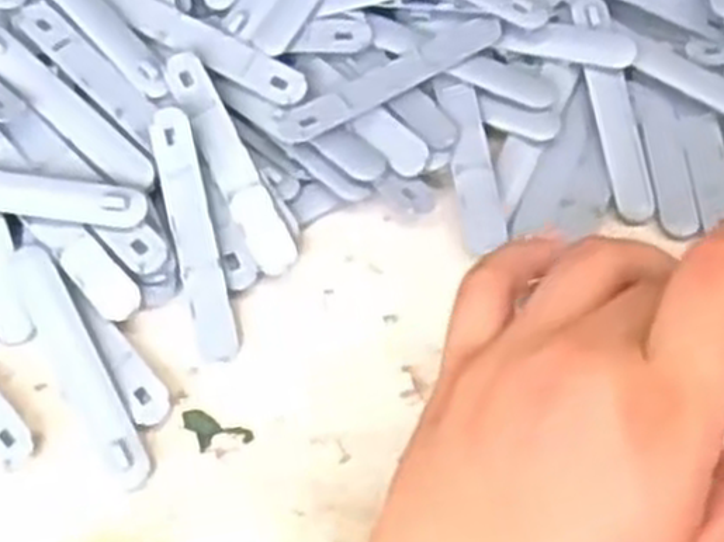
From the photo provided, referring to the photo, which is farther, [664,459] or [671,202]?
[671,202]

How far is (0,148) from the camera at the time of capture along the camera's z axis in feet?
1.35

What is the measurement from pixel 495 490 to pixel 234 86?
213 mm

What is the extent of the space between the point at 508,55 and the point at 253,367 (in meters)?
0.16

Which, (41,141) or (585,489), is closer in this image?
(585,489)

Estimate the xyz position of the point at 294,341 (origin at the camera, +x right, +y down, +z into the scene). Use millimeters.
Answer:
(-23, 25, 392)

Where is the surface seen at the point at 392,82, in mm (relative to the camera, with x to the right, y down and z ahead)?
(12, -70, 421)

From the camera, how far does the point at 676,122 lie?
42.8cm

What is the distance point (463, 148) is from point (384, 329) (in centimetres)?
7.5

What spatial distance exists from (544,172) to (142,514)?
188 millimetres

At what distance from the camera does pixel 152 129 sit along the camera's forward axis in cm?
40.9

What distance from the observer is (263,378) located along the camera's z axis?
38.5 centimetres

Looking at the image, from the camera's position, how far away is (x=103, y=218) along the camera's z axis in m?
0.39

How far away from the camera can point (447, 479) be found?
282 mm

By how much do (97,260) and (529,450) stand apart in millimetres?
189

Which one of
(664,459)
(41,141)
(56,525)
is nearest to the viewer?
(664,459)

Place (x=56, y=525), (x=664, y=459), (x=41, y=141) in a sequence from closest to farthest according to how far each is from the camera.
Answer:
(x=664, y=459) < (x=56, y=525) < (x=41, y=141)

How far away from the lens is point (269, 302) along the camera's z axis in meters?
0.40

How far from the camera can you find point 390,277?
0.40 m

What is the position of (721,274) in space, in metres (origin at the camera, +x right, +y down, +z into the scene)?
(0.087, 0.001, 0.270)

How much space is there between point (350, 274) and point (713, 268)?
0.526 feet

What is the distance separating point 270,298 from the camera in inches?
15.64

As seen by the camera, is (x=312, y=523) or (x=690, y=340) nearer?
(x=690, y=340)
